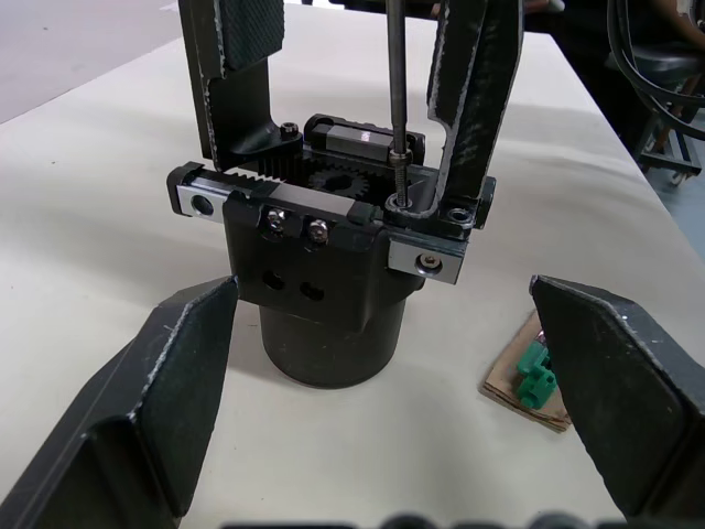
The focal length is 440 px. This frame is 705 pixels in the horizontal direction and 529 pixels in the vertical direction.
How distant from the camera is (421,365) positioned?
0.482 feet

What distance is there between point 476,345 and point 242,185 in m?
0.099

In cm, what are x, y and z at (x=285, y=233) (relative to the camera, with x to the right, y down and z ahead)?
(-1.4, -0.6, 9.5)

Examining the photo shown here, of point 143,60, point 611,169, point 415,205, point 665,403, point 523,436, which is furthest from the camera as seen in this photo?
point 143,60

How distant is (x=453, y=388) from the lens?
5.52 inches

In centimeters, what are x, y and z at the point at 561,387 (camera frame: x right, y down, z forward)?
(4.3, 2.6, 8.8)

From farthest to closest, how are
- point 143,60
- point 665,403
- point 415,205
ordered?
point 143,60, point 415,205, point 665,403

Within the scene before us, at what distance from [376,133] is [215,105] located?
4.9 cm

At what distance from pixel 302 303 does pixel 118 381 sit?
5.0cm

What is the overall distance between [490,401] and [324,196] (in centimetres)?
8.7

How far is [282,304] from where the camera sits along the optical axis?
0.109m

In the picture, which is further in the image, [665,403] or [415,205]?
[415,205]

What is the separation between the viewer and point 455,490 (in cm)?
11.5

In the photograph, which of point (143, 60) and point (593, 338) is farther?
point (143, 60)

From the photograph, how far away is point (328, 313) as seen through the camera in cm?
10.5

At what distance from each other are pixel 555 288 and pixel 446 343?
6.8cm

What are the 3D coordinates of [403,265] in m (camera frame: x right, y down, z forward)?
(0.012, 0.001, 0.101)

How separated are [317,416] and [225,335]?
0.052 meters

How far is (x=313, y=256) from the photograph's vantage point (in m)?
0.095

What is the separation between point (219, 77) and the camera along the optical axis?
3.73 inches

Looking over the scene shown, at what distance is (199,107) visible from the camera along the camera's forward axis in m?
0.103

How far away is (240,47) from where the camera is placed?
0.311 ft

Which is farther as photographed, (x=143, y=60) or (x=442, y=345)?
(x=143, y=60)
